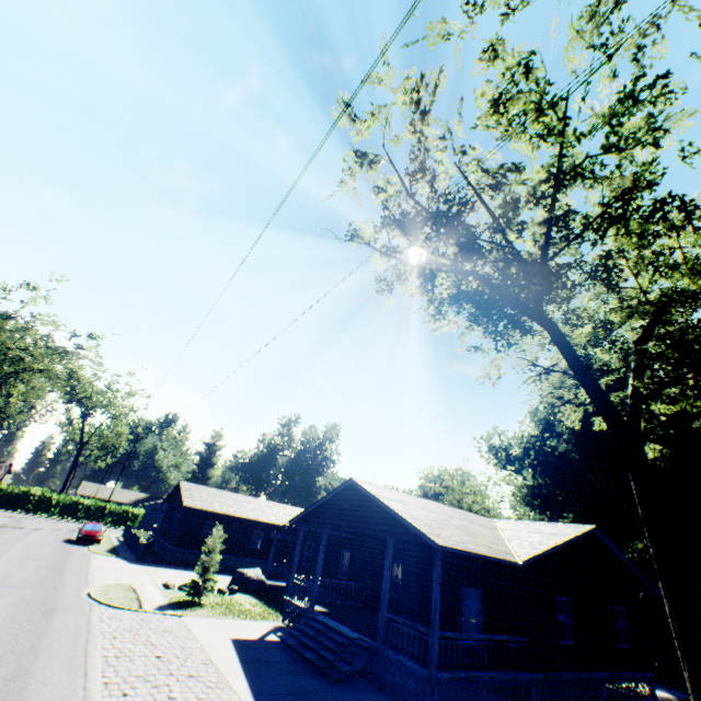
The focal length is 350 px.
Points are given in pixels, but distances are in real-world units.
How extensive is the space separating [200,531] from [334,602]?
1904cm

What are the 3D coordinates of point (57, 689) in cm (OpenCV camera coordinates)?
(-667, 772, 798)

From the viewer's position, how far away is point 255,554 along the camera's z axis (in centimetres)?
3481

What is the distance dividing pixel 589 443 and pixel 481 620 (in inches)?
809

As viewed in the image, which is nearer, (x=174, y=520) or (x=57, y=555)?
(x=57, y=555)

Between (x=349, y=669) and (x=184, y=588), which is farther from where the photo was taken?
(x=184, y=588)

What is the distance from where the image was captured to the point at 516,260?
10.9m

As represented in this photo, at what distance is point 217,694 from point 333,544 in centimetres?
1642

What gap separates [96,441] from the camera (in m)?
78.6

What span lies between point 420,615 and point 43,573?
19.1 m

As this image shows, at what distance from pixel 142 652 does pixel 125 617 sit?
4066 mm

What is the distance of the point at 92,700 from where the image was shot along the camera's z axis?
307 inches

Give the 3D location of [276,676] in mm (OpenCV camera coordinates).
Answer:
(-2337, 10299, 11078)

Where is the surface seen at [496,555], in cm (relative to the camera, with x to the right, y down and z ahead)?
(529, 743, 1268)

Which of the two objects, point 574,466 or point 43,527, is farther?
point 43,527

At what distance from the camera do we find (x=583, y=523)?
2941 centimetres

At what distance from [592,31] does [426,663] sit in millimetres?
17599

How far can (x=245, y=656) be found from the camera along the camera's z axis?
12.2 metres

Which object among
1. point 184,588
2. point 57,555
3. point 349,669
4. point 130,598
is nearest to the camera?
point 349,669

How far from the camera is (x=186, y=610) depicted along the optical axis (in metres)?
16.4

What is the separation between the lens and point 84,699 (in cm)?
780

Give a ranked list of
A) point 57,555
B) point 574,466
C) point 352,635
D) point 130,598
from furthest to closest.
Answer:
point 574,466
point 57,555
point 130,598
point 352,635

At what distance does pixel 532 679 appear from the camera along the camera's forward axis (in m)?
12.5
